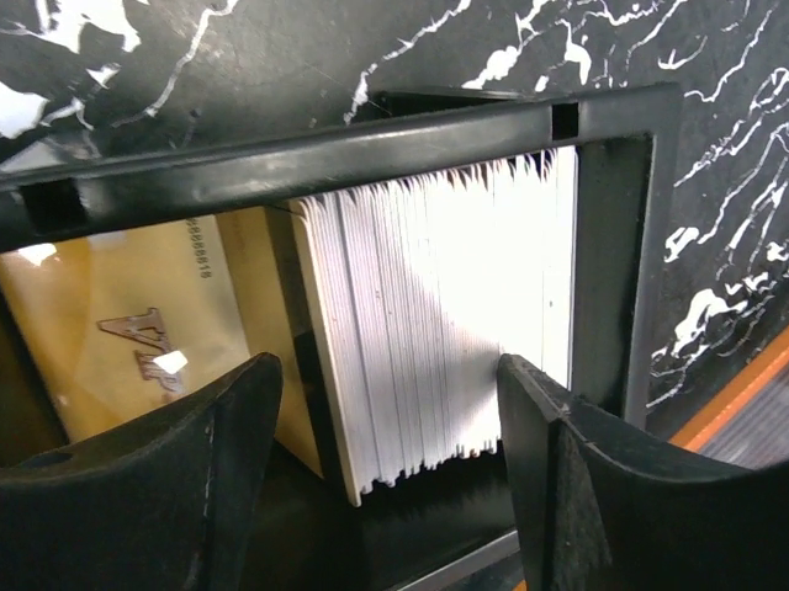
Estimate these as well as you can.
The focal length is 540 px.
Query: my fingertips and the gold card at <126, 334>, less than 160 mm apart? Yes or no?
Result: Yes.
